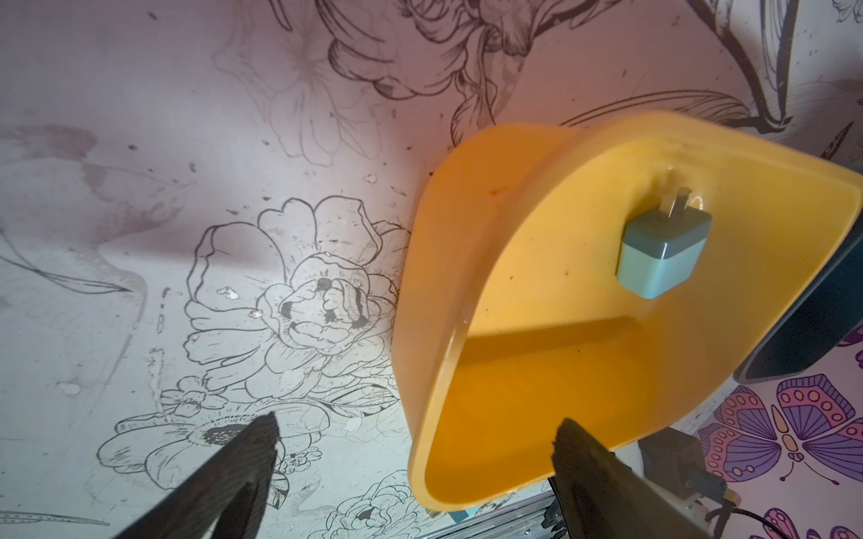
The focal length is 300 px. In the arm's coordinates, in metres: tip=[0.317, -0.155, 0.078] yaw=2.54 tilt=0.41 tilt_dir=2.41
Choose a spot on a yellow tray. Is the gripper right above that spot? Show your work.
Yellow tray: pixel (527, 373)
Where the gripper would land: (416, 432)
Offset right in the image ≈ 0.104 m
Offset up in the image ≈ -0.073 m (measured in the arm's xy plane; from this camera angle, the point appears above the landing spot)
Image right, in the arm's axes = (cos(yaw), sin(yaw)) = (cos(2.54), sin(2.54)) = (-0.824, 0.566)
Image up, in the arm's axes = (-sin(yaw), cos(yaw)) = (-0.566, -0.824)
Move = offset right × image right + offset up × image up = 0.104 × (-0.824, 0.566) + (-0.073) × (-0.566, -0.824) = (-0.044, 0.119) m
Goal = tip + move = (0.317, -0.155) + (-0.044, 0.119) = (0.273, -0.036) m
Distance to move = √((-0.044)² + 0.119²) = 0.127 m
Lined up (within 0.02 m)? 0.127 ≥ 0.02, so no
